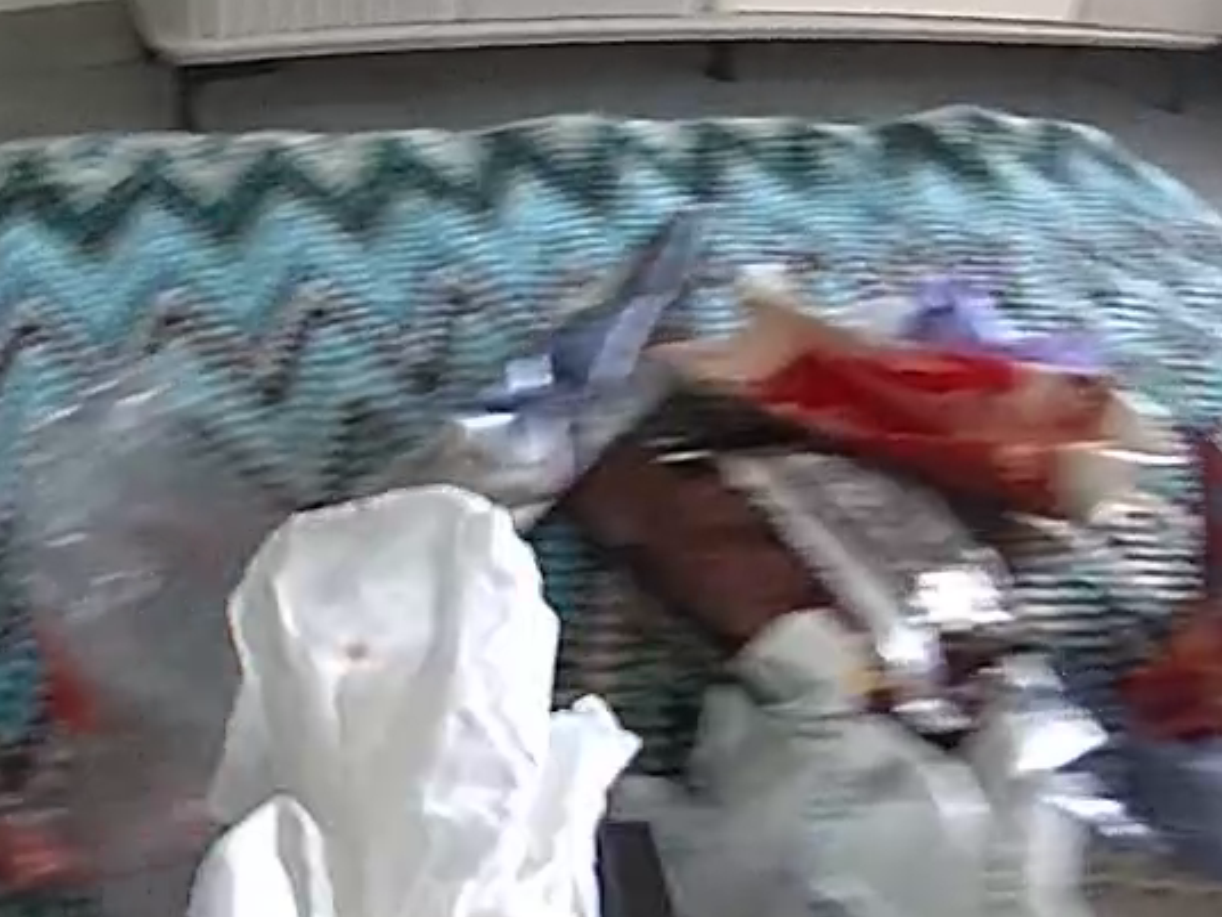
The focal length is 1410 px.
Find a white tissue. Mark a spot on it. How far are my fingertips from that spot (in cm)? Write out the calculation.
Where the fingertips would meet: at (458, 862), depth ≈ 13.1 cm
White tissue: at (409, 797), depth ≈ 10.8 cm
Forward = object depth − fingertip depth = 10.8 − 13.1 = -2.3 cm
Right of the fingertips ≈ -0.4 cm
Down from the fingertips ≈ -1.1 cm
Straight-line distance = √(forward² + right² + down²) = √((-2.3)² + (-0.4)² + (-1.1)²) = 2.6 cm
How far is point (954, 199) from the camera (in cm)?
51.8
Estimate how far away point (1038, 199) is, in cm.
52.9
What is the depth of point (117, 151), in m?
0.48
